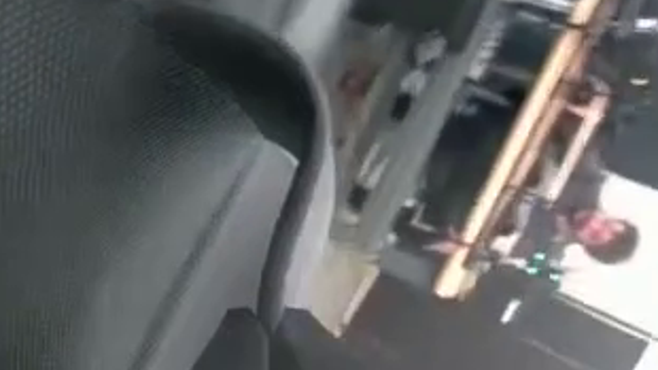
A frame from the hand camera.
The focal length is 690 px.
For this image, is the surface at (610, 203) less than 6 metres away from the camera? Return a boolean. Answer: True
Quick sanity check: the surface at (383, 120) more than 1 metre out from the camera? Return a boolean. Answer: True
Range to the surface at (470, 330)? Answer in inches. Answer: About 137.8 inches.
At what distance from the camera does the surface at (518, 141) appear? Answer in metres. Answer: I'd say 2.500 metres.
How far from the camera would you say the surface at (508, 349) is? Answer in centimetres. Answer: The depth is 345.2 centimetres.
